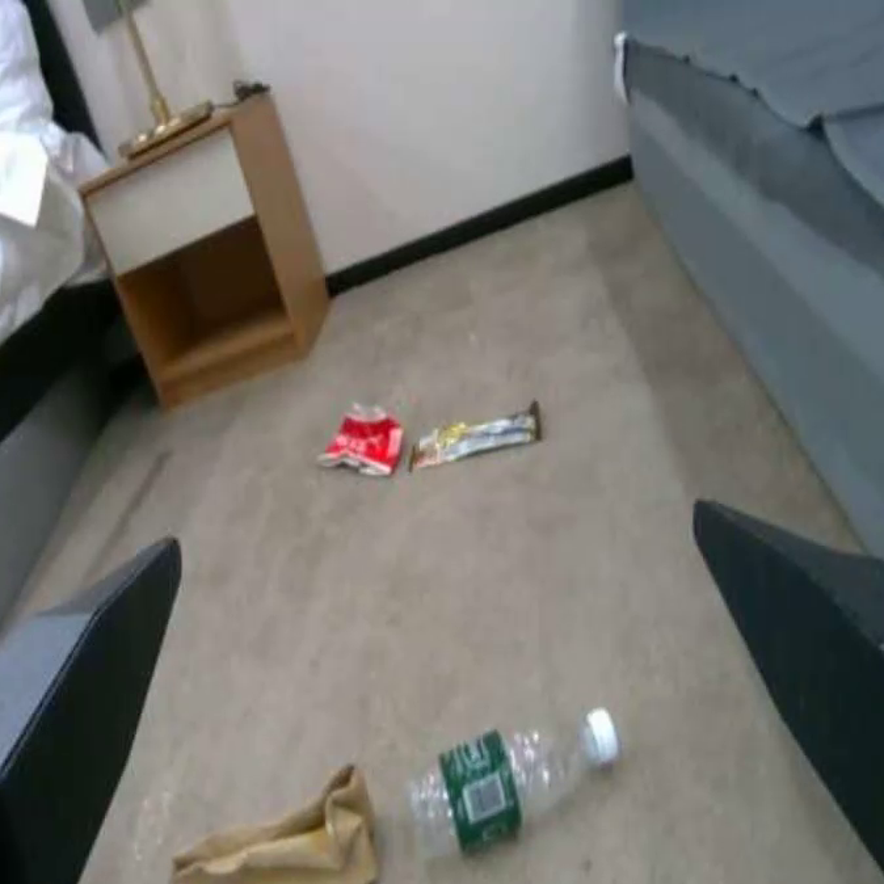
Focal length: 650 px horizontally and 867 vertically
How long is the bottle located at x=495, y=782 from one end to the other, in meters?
0.175m or so.
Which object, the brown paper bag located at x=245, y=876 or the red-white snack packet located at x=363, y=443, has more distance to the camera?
My answer is the red-white snack packet.
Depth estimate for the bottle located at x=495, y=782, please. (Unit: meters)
Estimated at 0.515m.
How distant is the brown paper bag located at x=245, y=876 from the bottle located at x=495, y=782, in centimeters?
It's about 22.5cm.
